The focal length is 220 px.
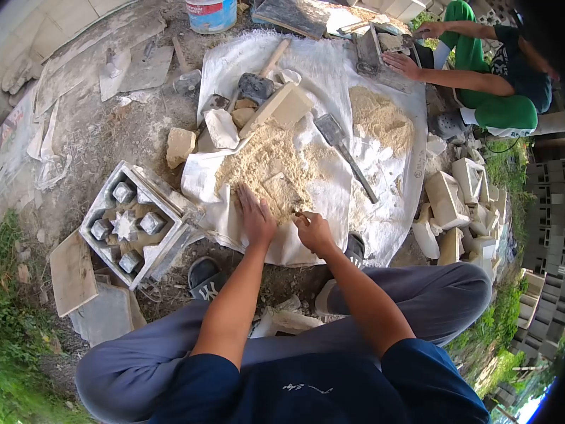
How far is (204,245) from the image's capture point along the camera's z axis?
0.589 metres

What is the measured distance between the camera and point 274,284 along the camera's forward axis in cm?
61.4

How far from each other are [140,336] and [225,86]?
686 mm

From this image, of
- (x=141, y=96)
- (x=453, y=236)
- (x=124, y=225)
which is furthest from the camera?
(x=453, y=236)

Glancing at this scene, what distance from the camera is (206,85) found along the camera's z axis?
0.543 meters

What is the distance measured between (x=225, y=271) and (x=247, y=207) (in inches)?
7.84

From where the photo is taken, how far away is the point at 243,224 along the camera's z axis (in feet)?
1.928

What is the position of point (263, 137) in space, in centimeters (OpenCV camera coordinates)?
(-5.2, -21.9, 61.6)

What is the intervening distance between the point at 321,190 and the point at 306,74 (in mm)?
393

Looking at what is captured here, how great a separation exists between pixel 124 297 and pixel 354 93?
980 millimetres

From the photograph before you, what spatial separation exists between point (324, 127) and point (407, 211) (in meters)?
0.418

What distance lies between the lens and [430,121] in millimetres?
698

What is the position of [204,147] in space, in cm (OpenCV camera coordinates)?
(-22.3, -19.1, 58.3)

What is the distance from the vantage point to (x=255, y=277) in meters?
0.450

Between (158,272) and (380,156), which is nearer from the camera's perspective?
(158,272)

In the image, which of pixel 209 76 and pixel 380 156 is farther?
pixel 380 156

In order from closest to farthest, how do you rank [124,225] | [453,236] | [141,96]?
1. [124,225]
2. [141,96]
3. [453,236]

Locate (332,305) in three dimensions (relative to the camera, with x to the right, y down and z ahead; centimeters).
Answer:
(14.4, 25.9, 56.0)

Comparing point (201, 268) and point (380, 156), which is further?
point (380, 156)

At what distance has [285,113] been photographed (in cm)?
57.7

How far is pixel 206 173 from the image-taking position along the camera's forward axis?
53.2 cm

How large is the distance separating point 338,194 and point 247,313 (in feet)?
1.440

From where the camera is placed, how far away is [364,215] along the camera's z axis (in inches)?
26.61
